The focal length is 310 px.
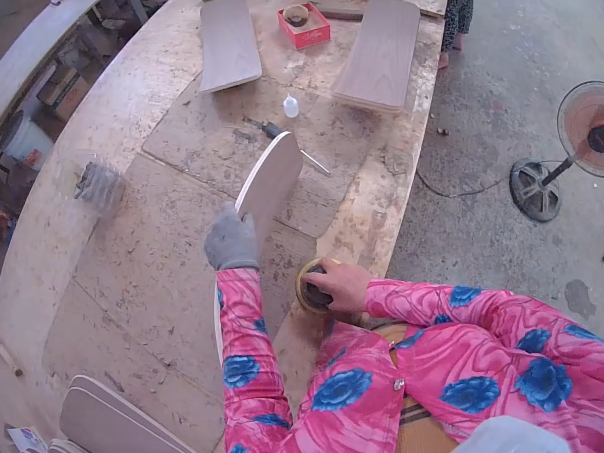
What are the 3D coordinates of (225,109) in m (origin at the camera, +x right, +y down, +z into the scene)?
(-0.212, -0.314, 0.767)

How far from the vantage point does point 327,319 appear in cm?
60.2

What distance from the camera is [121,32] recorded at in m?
2.118

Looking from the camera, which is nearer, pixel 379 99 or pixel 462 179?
pixel 379 99

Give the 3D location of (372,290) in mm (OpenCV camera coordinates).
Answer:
(113, 106, 484)

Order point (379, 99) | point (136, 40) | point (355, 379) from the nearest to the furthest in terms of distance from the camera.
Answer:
point (355, 379)
point (379, 99)
point (136, 40)

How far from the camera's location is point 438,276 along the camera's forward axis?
4.361ft

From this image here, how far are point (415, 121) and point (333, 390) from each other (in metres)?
0.668

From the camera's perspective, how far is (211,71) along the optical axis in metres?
0.773

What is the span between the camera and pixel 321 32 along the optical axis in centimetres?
78.6

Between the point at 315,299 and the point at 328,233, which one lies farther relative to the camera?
the point at 328,233

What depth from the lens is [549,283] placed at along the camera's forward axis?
1221mm

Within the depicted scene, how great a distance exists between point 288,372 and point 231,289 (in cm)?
28.1

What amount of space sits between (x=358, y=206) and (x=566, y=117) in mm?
1098

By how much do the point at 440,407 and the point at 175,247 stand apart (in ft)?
2.085

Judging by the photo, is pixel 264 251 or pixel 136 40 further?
pixel 136 40

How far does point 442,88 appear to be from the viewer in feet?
5.230

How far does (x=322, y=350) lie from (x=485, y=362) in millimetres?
374

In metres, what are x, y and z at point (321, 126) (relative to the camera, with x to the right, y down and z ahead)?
(0.046, -0.247, 0.729)

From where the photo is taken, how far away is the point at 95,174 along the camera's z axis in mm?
624

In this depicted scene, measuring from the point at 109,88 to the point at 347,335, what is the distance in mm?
1107

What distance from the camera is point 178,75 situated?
847 mm

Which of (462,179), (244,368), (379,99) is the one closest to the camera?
(244,368)
